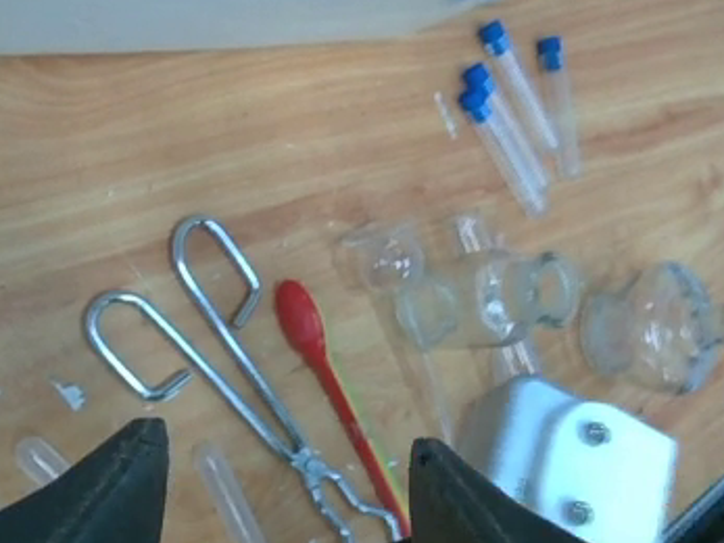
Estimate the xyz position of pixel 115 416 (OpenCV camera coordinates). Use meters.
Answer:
(-0.096, 0.056, 0.306)

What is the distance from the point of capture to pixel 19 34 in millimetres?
269

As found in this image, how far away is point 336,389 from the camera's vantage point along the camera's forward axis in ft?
1.225

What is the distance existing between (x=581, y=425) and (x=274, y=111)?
23.3cm

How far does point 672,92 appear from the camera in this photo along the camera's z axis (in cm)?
61.3

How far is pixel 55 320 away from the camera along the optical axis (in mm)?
296

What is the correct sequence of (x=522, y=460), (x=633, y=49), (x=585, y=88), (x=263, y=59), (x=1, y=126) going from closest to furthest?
(x=522, y=460)
(x=1, y=126)
(x=263, y=59)
(x=585, y=88)
(x=633, y=49)

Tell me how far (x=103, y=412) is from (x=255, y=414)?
0.224 ft

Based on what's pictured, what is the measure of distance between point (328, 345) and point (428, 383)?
6.7 centimetres

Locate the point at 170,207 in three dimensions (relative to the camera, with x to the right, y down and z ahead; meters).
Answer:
(-0.079, -0.026, 0.334)

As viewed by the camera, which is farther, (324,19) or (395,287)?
(395,287)

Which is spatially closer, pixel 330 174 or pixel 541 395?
pixel 541 395

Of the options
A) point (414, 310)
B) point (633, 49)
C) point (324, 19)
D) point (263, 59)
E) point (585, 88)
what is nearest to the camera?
point (324, 19)

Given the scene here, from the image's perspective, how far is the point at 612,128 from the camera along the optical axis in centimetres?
55.7

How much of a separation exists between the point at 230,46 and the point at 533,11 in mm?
230

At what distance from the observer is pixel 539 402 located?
19.2 centimetres

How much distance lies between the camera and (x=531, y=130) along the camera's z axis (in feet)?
1.624

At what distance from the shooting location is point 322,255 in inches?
15.11

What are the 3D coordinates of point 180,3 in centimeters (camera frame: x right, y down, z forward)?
(-6.1, -8.9, 27.4)

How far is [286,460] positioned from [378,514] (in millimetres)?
59

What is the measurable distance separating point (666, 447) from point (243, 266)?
0.204 meters

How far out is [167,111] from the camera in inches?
13.35

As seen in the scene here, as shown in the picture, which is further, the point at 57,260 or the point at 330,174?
the point at 330,174
